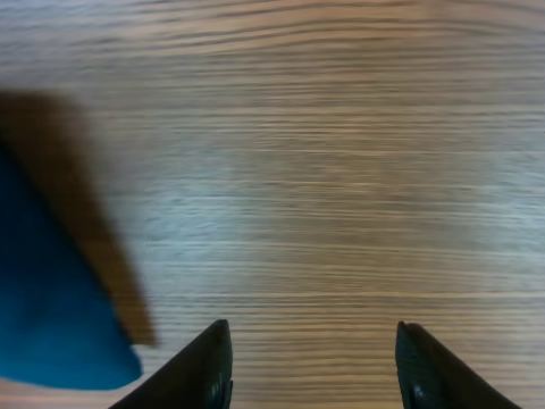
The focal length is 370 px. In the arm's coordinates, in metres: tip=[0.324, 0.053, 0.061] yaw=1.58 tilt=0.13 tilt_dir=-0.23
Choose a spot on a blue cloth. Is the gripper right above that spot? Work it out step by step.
Blue cloth: at (44, 336)
Going straight down, the gripper lands at: (328, 194)
Gap right in the picture ≈ -0.135 m
Gap up in the picture ≈ -0.068 m
Picture right, in the arm's axes = (cos(yaw), sin(yaw)) = (cos(1.58), sin(1.58)) = (-0.009, 1.000)
Picture up, in the arm's axes = (-sin(yaw), cos(yaw)) = (-1.000, -0.009)
Move = gap right × picture right + gap up × picture up = -0.135 × (-0.009, 1.000) + (-0.068) × (-1.000, -0.009) = (0.069, -0.134) m
New position = tip + move = (0.324, 0.053) + (0.069, -0.134) = (0.393, -0.081) m
Length of the move = √(0.069² + (-0.134)²) = 0.151 m
Lined up (within 0.02 m)? 0.151 ≥ 0.02, so no
